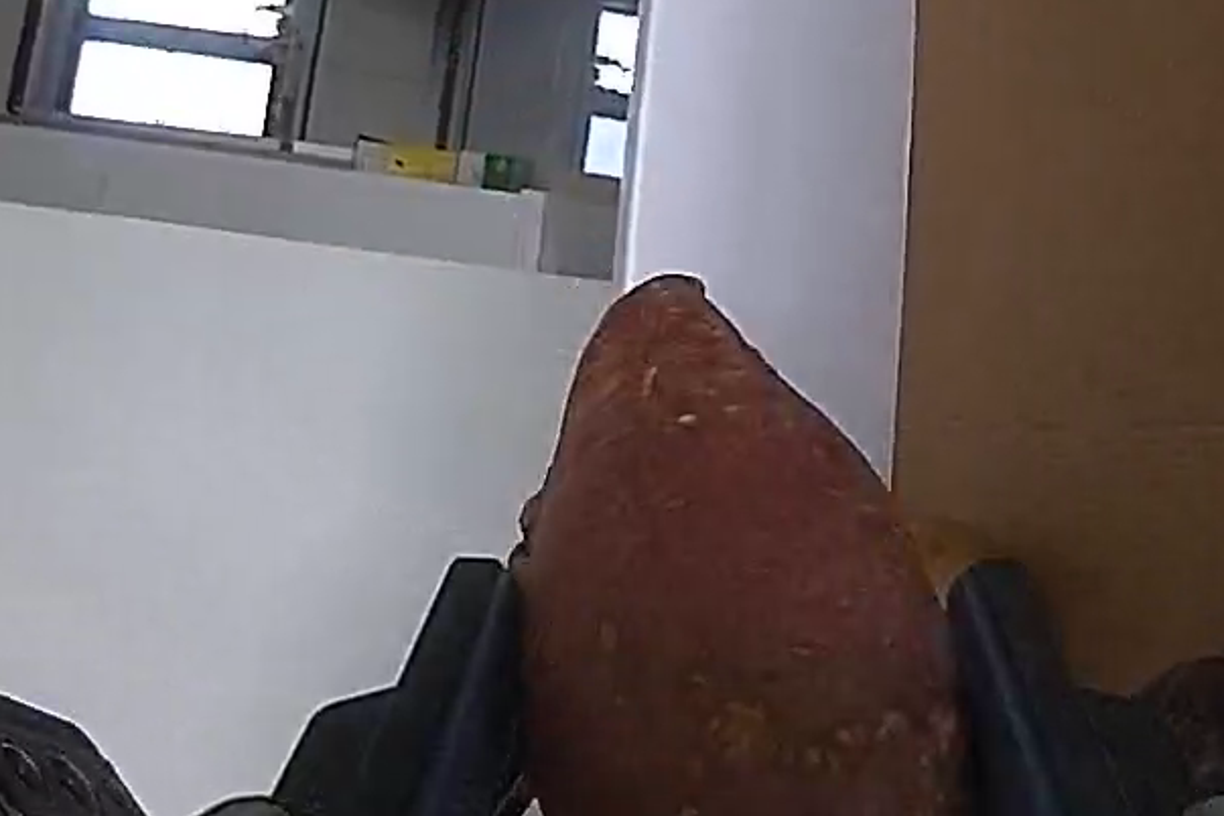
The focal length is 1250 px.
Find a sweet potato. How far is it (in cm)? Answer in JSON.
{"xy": [748, 750], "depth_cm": 9.6}
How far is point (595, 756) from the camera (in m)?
0.101
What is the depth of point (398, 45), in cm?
519.6
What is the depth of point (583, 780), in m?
0.101
